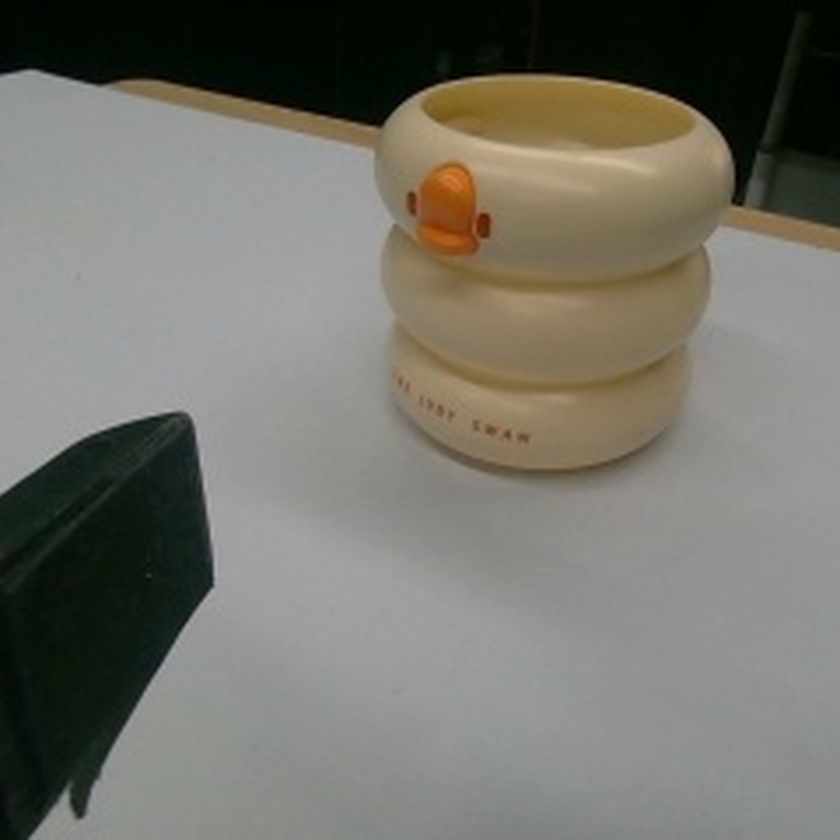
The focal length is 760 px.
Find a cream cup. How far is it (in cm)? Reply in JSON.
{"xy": [558, 176], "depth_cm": 18.2}
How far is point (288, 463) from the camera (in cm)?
23.8
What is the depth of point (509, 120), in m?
0.24
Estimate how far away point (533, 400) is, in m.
0.21
